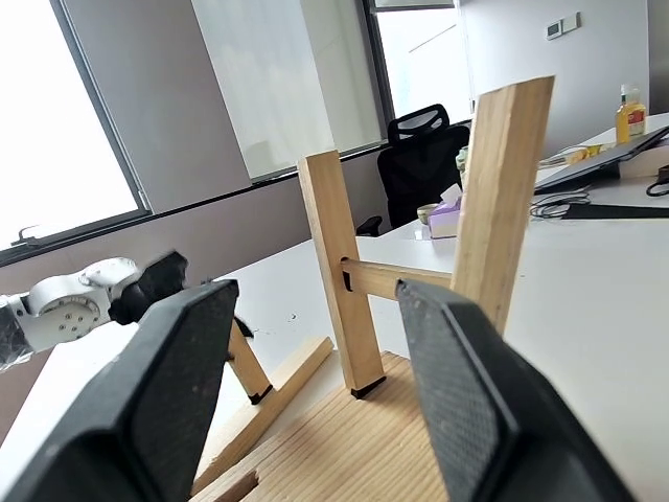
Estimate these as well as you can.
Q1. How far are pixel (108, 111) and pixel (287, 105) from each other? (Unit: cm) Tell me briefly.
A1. Looks like 83.9 centimeters.

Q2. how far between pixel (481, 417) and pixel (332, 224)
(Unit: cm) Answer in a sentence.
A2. My estimate is 22.7 centimeters.

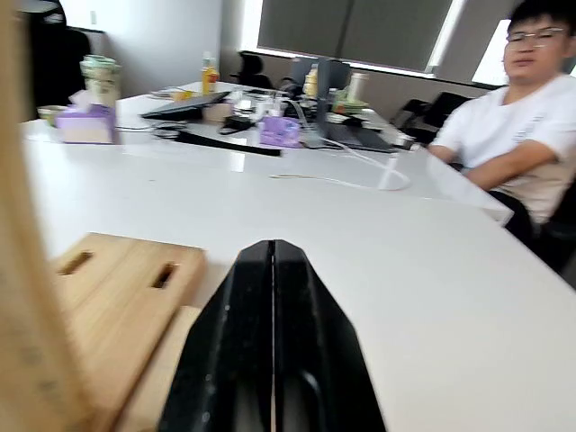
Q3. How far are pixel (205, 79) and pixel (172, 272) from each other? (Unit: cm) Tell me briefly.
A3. Looks like 112.4 centimeters.

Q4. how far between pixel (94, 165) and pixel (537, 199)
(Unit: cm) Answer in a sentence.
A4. My estimate is 134.9 centimeters.

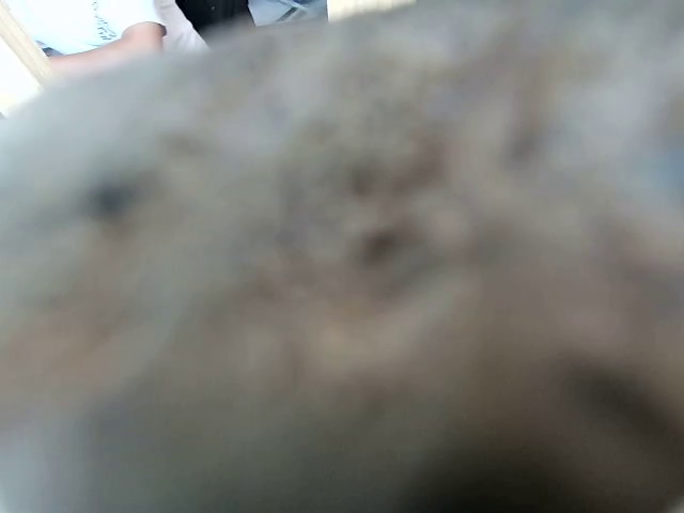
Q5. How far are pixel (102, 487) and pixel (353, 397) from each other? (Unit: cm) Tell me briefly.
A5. Looks like 5.0 centimeters.

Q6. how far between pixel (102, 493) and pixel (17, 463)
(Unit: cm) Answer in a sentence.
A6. My estimate is 2.1 centimeters.

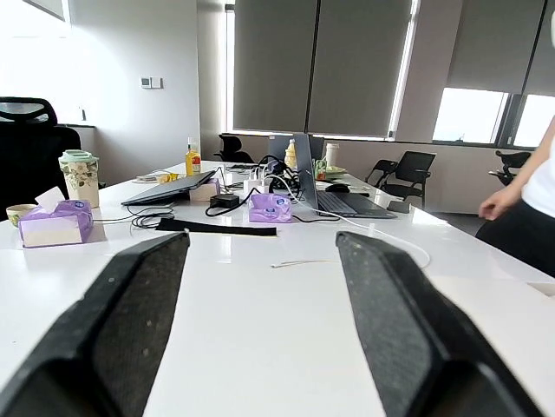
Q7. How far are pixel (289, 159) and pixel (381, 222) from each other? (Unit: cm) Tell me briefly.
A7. Looks like 70.4 centimeters.

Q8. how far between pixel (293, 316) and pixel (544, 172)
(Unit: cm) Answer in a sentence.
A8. My estimate is 89.3 centimeters.

